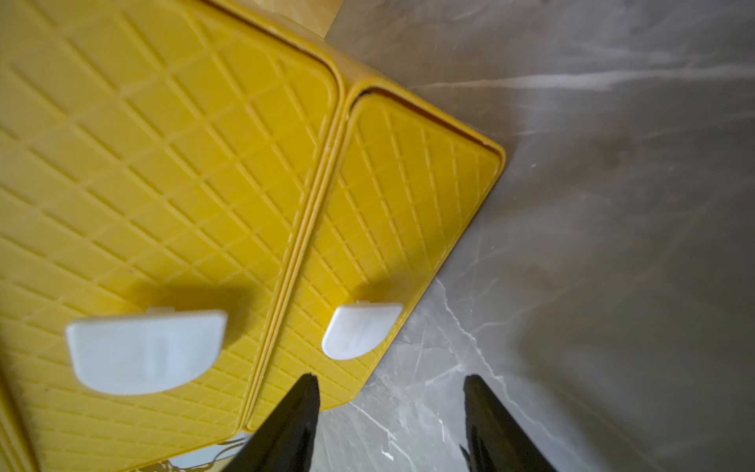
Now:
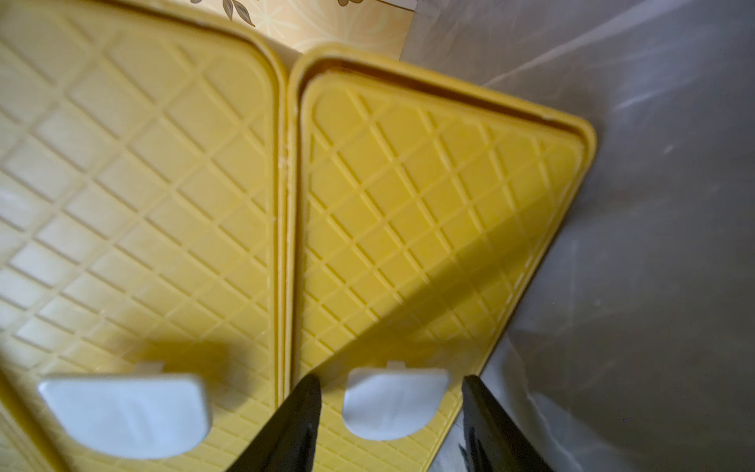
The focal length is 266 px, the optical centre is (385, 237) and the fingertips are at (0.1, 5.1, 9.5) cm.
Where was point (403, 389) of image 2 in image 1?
[370, 318]
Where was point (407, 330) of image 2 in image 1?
[376, 276]
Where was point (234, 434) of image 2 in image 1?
[219, 369]
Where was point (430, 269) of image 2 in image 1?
[402, 233]
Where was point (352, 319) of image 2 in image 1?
[341, 269]
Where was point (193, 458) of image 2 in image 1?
[172, 396]
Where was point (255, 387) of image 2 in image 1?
[252, 325]
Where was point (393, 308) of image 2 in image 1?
[371, 260]
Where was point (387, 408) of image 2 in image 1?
[356, 334]
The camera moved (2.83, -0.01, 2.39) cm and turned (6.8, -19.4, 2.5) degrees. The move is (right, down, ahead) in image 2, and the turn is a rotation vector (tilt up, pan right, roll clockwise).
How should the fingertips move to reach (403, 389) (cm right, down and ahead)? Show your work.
Same point in image 1: (370, 318)
Lens distortion: small
Without the rotation = (370, 318) rotated by (-6.8, 19.4, -2.5) degrees = (468, 357)
Shift in x = 468 - 403 = 65 px
Pixels from centre = 468 - 385 = 83 px
Depth = (focal length * move right - pixels from centre * move ahead) / shift = (266 * 2.83 - 83 * 2.39) / 65 = (752.78 - 198.37) / 65 = 554.41 / 65 = 8.5 cm
Right of the camera: about 0.6 cm
Down from the camera: about 4.6 cm
Offset = (right, down, depth) - fingertips = (0.6, 4.6, 8.5) - (0.1, 5.1, 9.5) = (0.5, -0.5, -1.0) cm
Is that point where the fingertips would close? yes
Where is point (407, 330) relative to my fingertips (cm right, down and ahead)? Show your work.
Same point in image 1: (376, 276)
Lens distortion: small
Without the rotation = (376, 276) rotated by (-6.8, 19.4, -2.5) degrees = (472, 310)
Shift in x = 472 - 407 = 65 px
Pixels from centre = 472 - 385 = 87 px
Depth = (focal length * move right - pixels from centre * move ahead) / shift = (266 * 2.83 - 87 * 2.39) / 65 = (752.78 - 207.93) / 65 = 544.85 / 65 = 8.4 cm
Right of the camera: about 0.7 cm
Down from the camera: about 2.7 cm
Offset = (right, down, depth) - fingertips = (0.7, 2.7, 8.4) - (0.1, 5.1, 9.5) = (0.6, -2.4, -1.1) cm
Is that point where the fingertips would close? no
